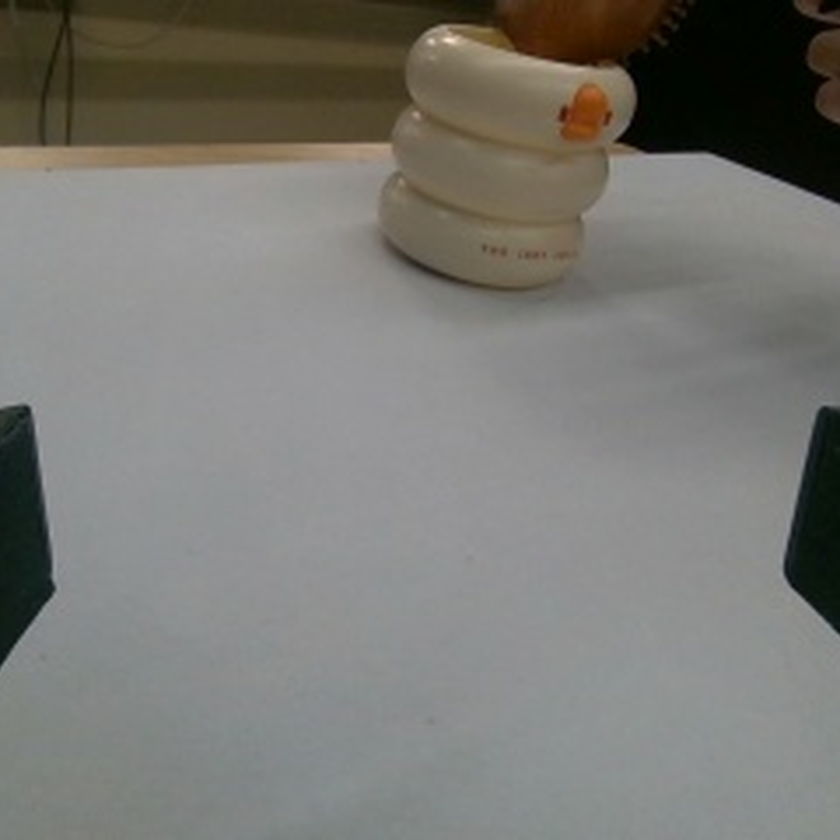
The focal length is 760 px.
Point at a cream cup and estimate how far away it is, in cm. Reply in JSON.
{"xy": [523, 183], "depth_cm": 32.5}
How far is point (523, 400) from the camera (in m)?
0.282
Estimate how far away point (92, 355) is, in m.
0.261
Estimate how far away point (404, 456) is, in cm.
24.1
